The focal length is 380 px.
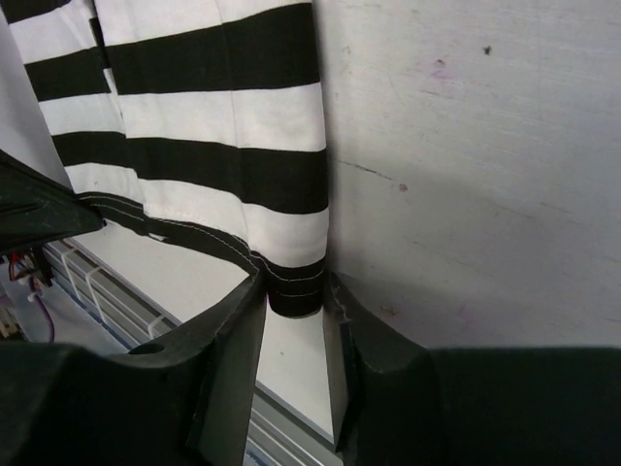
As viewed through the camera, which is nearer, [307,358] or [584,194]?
[584,194]

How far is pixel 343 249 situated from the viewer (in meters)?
0.138

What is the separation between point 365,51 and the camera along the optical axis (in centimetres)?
10.1

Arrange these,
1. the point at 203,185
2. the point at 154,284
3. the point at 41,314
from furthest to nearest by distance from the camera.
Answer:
the point at 41,314 → the point at 154,284 → the point at 203,185

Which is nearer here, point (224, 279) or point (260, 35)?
point (260, 35)

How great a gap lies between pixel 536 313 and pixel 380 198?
0.178 ft

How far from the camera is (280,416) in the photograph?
237 mm

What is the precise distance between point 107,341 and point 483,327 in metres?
0.422

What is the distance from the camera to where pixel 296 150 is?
0.386 ft

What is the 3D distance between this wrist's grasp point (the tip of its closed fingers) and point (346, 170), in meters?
0.051

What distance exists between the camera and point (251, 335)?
10.6 cm

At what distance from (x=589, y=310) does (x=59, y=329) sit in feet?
2.182

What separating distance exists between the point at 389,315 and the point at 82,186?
0.206 metres

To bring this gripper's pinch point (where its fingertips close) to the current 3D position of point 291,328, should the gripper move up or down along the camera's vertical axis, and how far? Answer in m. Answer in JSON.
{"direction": "down", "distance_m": 0.026}

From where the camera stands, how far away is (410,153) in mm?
106

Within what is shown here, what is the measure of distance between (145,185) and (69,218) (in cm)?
9.4

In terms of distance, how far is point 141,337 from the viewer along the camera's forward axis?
1.145ft

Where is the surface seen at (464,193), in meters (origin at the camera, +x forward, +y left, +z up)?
(0.102, -0.041, 0.012)

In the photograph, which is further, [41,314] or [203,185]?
[41,314]

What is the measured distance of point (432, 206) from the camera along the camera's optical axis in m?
0.109

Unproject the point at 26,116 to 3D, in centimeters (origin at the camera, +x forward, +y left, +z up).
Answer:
(27.0, 20.5, 8.8)

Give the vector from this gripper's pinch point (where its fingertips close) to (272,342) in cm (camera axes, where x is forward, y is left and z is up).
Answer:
(5.0, 1.4, -3.8)

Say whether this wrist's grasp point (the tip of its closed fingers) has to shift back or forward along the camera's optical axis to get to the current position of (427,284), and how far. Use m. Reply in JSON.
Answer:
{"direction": "back", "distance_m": 0.027}

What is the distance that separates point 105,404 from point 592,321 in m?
0.109

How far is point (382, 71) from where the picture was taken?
100 mm

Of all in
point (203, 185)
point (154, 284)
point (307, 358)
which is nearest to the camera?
point (203, 185)

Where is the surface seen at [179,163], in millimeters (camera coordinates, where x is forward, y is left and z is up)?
(166, 58, 33)
